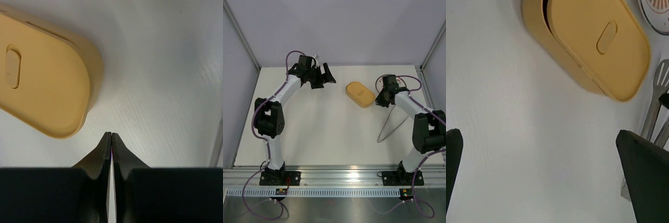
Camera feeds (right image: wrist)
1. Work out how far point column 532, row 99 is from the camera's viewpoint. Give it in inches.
13.1
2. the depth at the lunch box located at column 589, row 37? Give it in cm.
30.9
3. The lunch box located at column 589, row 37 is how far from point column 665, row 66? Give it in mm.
252
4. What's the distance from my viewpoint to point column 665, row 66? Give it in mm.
502
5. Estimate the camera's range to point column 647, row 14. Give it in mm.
435
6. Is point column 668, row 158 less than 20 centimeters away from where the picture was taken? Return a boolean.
true
